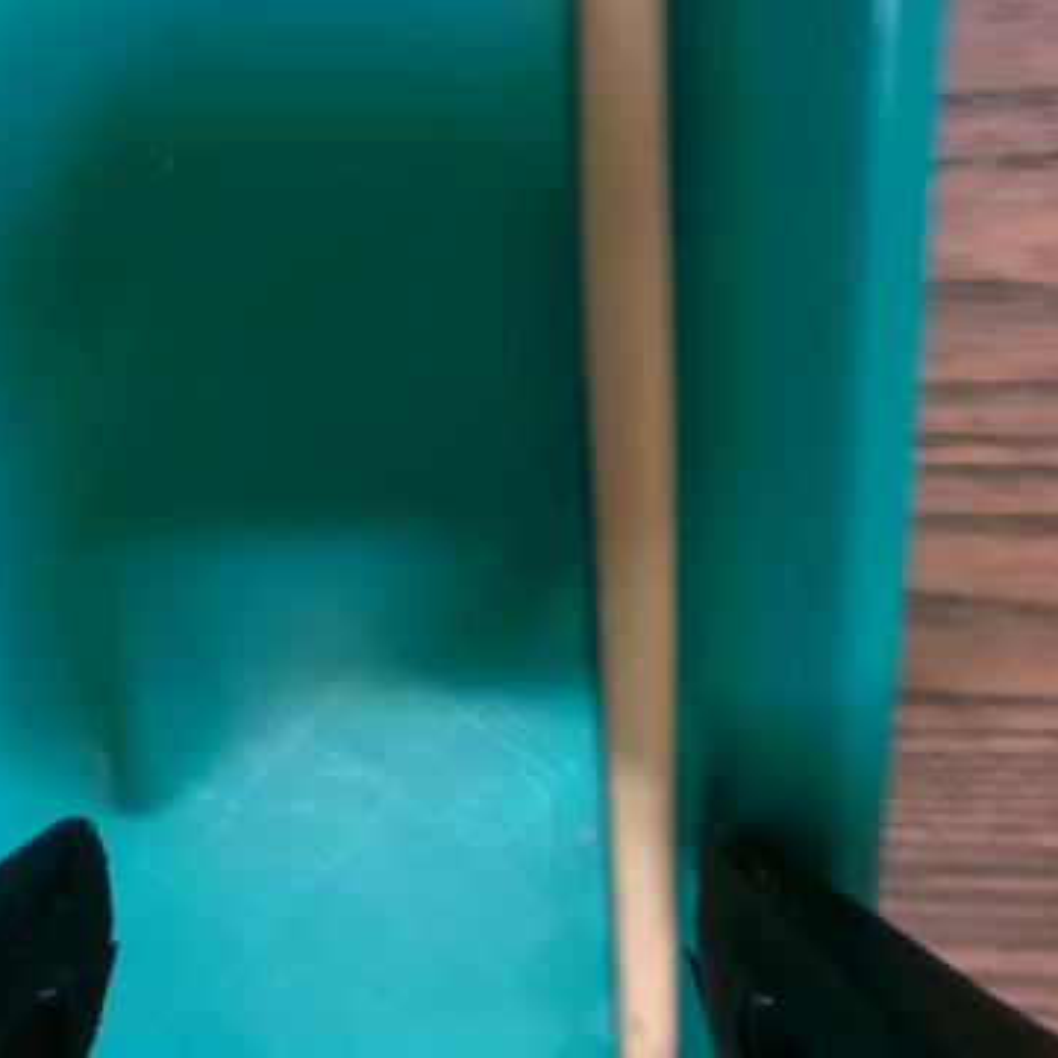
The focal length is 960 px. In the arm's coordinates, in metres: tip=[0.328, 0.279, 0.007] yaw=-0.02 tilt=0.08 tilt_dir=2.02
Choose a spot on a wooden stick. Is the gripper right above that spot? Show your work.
Wooden stick: pixel (624, 442)
Going straight down, the gripper lands at: (402, 798)
Gap right in the picture: about 0.020 m
Gap up in the picture: about 0.041 m
Picture right, in the arm's axes = (cos(yaw), sin(yaw)) = (cos(-0.02), sin(-0.02)) = (1.000, -0.020)
Picture up, in the arm's axes = (-sin(yaw), cos(yaw)) = (0.020, 1.000)
Move = gap right * picture right + gap up * picture up = 0.020 * (1.000, -0.020) + 0.041 * (0.020, 1.000) = (0.021, 0.041) m
Goal = tip + move = (0.328, 0.279) + (0.021, 0.041) = (0.349, 0.320) m
Length of the move = sqrt(0.021^2 + 0.041^2) = 0.046 m
Lined up (within 0.02 m)? 0.046 >= 0.02, so no
